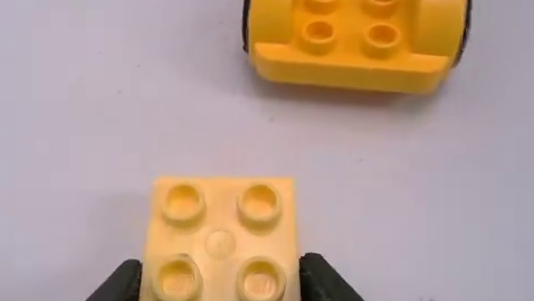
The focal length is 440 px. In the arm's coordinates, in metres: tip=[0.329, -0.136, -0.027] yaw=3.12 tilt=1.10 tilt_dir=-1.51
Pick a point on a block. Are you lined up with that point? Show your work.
Block: pixel (221, 241)
Where the gripper would land, going straight down: (222, 280)
Offset right in the picture: about 0.001 m
Offset up in the picture: about 0.005 m
Picture right, in the arm's axes = (cos(yaw), sin(yaw)) = (cos(3.12), sin(3.12)) = (-1.000, 0.022)
Picture up, in the arm's axes = (-sin(yaw), cos(yaw)) = (-0.022, -1.000)
Move = offset right * picture right + offset up * picture up = 0.001 * (-1.000, 0.022) + 0.005 * (-0.022, -1.000) = (-0.001, -0.005) m
New position = tip + move = (0.329, -0.136) + (-0.001, -0.005) = (0.328, -0.141) m
Distance to move = sqrt((-0.001)^2 + (-0.005)^2) = 0.005 m
Lined up (within 0.02 m)? 0.005 < 0.02, so yes
